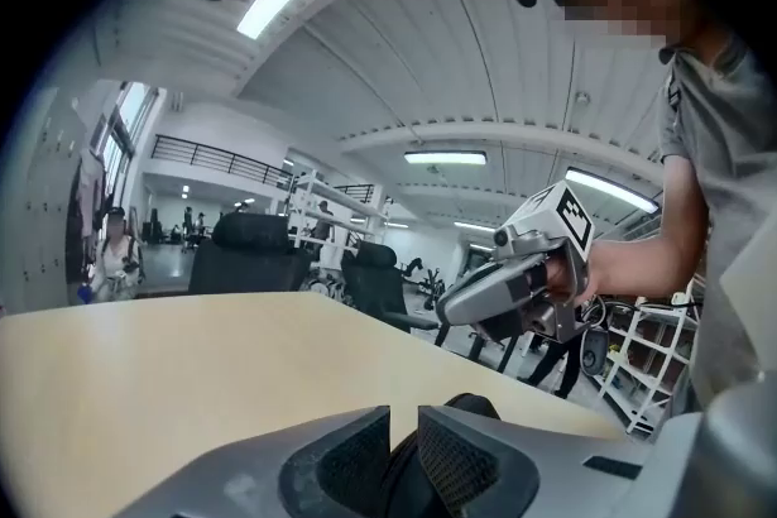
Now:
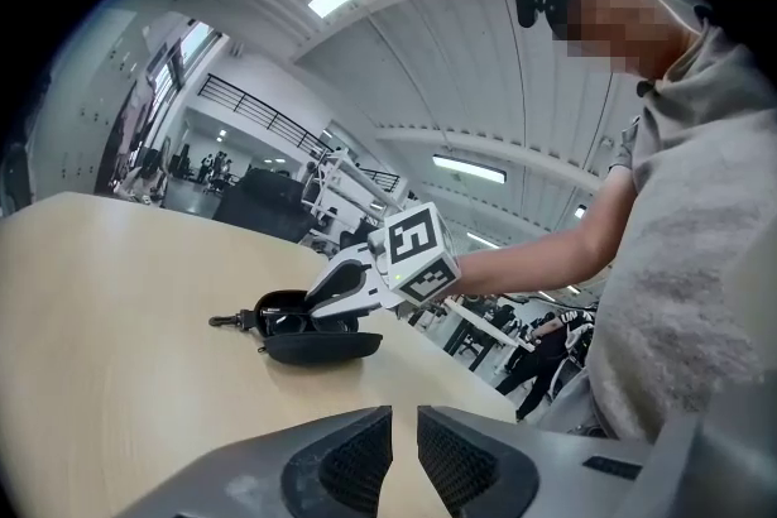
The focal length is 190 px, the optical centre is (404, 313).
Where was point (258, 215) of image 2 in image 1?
[242, 268]
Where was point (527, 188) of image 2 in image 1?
[508, 163]
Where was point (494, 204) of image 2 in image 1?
[476, 186]
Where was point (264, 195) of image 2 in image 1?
[242, 240]
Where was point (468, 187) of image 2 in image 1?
[446, 177]
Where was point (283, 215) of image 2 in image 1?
[268, 257]
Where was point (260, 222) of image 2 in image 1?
[248, 276]
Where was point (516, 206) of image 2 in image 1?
[499, 184]
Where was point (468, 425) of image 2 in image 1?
on the gripper
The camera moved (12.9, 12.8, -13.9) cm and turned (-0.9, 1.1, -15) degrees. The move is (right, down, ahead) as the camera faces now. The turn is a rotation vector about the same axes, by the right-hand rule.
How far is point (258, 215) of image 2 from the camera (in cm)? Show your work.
Same point in image 1: (242, 268)
Lens distortion: too large to triangulate
Estimated depth ≈ 73.6 cm
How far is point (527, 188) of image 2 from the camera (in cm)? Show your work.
Same point in image 1: (508, 163)
Lens distortion: too large to triangulate
Estimated depth ≈ 232.3 cm
